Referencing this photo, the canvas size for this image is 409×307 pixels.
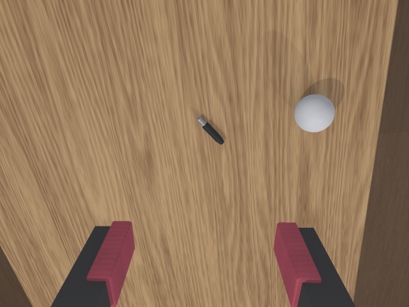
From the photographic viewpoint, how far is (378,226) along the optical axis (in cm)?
147.9

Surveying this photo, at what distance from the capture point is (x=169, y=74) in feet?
0.99

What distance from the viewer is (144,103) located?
1.036ft

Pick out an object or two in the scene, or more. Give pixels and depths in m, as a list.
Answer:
- ball (314,113): 0.277 m
- plug (211,131): 0.319 m

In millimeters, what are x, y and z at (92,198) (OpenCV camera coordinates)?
(-149, 60, 370)

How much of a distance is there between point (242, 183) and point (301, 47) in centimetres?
17.0

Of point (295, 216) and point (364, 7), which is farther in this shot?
point (295, 216)

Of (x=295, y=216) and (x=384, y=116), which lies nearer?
(x=295, y=216)

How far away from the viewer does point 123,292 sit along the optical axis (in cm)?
44.3

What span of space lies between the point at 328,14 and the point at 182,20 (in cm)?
14.4

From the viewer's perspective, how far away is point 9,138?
337 mm

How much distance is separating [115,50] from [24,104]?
0.13 meters

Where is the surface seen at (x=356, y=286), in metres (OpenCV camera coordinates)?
(0.907, 0.793, 1.662)

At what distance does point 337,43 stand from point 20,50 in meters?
0.33

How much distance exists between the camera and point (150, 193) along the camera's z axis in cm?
36.5

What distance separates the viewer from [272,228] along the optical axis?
1.259ft

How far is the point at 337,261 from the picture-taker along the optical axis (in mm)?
405
